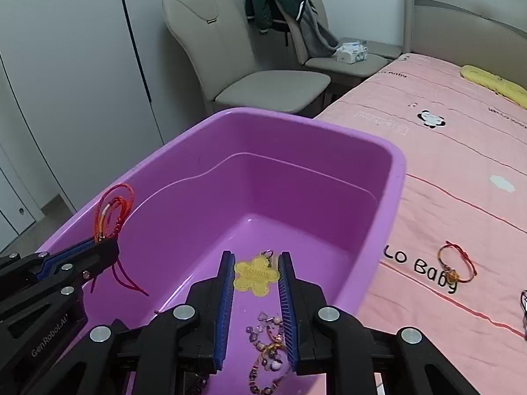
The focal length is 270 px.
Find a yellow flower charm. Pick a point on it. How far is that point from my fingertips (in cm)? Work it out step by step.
Where the fingertips would meet: at (257, 274), depth ~ 12.9 cm
Yellow flower charm: at (254, 273), depth ~ 11.4 cm
Forward = object depth - fingertip depth = 11.4 - 12.9 = -1.5 cm
Right of the fingertips ~ -0.2 cm
Down from the fingertips ~ -0.5 cm
Straight-line distance = sqrt(forward**2 + right**2 + down**2) = sqrt((-1.5)**2 + (-0.2)**2 + (-0.5)**2) = 1.6 cm
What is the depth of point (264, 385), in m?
0.26
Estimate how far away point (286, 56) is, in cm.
157.2
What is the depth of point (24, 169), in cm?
109.8
